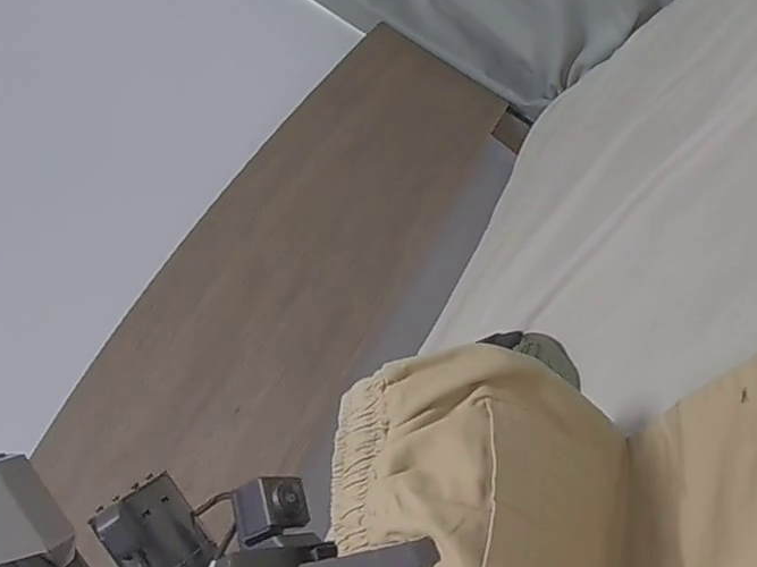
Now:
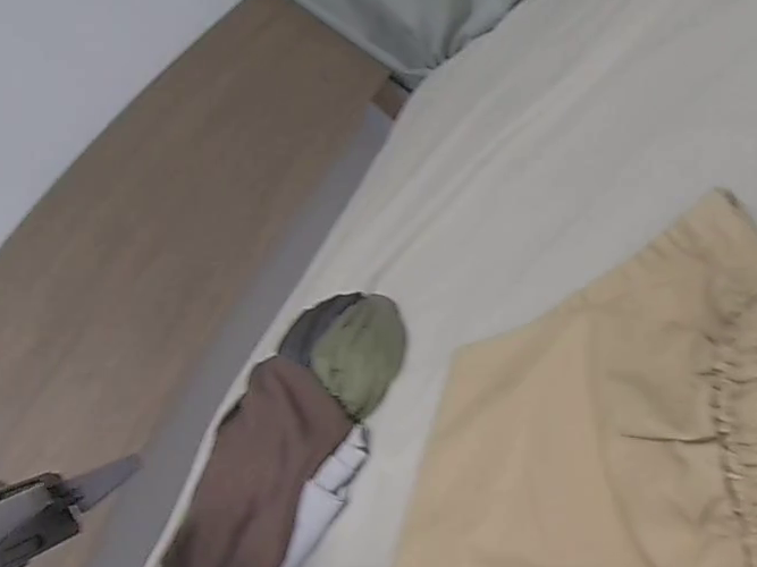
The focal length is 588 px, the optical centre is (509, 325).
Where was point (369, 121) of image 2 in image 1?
[491, 154]
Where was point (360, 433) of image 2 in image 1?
hidden
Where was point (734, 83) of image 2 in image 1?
out of view
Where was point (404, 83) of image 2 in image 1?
[523, 115]
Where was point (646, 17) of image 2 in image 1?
out of view
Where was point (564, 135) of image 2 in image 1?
[724, 174]
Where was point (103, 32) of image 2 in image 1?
[230, 79]
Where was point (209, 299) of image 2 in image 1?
[350, 335]
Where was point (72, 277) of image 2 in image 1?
[218, 316]
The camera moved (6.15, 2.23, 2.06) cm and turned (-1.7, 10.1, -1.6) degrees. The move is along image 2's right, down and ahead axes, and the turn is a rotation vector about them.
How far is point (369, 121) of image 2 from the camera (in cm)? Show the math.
Same point in image 1: (491, 154)
Lens distortion: too large to triangulate
Depth by eye ≈ 136.1 cm
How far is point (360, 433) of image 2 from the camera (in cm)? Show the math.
Same point in image 1: hidden, so can't triangulate
Depth by eye ≈ 47.8 cm
